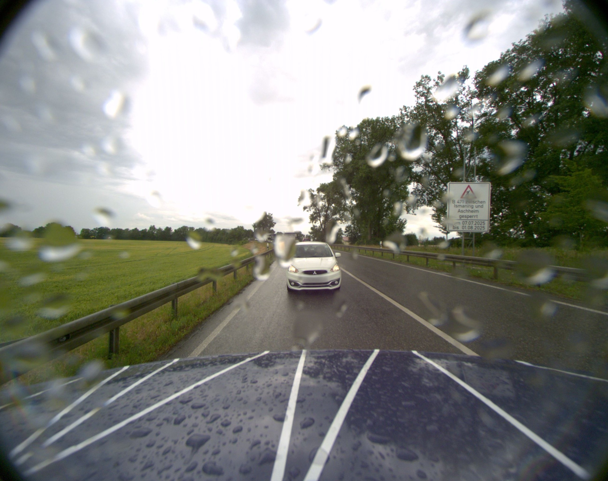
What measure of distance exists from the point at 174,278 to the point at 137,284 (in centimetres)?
204

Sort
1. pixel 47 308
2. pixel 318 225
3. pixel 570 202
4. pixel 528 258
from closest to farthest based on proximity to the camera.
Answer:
pixel 47 308, pixel 570 202, pixel 528 258, pixel 318 225

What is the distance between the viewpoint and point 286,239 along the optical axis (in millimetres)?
46013

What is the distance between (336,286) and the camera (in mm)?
6370

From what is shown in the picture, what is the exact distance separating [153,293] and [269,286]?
587 cm

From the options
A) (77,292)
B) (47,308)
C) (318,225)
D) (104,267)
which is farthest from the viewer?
(318,225)

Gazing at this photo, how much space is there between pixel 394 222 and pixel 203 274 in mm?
26618

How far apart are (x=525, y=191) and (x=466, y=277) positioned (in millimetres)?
32860

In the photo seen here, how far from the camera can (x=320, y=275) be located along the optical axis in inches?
244

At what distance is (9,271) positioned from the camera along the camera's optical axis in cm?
1676

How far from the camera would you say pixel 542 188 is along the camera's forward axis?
2822 centimetres

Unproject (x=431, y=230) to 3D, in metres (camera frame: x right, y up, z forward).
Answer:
(6.63, 0.64, 11.18)

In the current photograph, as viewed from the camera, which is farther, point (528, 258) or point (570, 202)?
point (528, 258)

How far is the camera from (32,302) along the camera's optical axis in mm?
9081

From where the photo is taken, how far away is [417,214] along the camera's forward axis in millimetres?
43961

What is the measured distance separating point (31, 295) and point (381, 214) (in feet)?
210

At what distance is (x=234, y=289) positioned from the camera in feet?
23.1

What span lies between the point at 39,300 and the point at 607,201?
28250mm

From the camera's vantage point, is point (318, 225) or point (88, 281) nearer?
point (88, 281)

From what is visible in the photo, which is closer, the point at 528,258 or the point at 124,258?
the point at 528,258

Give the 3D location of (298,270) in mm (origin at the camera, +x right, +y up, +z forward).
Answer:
(-179, -787, 6035)

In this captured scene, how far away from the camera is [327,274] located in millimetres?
6325

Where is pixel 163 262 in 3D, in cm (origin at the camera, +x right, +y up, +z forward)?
(-1665, -232, 2517)
